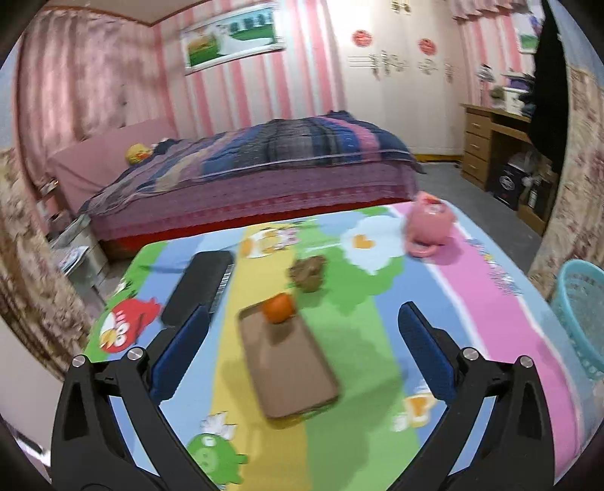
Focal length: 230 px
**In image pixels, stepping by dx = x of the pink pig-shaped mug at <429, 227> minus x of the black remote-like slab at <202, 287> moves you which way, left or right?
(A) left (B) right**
(B) right

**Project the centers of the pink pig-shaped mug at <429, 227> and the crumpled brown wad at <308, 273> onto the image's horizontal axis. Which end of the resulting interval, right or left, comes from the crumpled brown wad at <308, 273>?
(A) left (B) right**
(A) left

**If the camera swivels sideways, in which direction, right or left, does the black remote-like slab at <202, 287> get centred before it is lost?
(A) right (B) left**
(B) left

